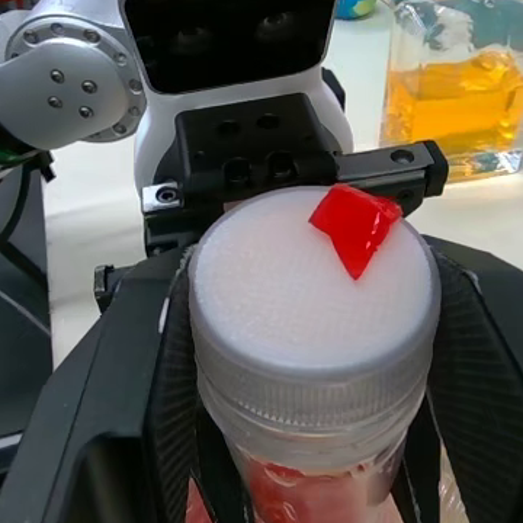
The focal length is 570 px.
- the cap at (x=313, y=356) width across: 0.033 m
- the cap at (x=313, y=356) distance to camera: 0.075 m
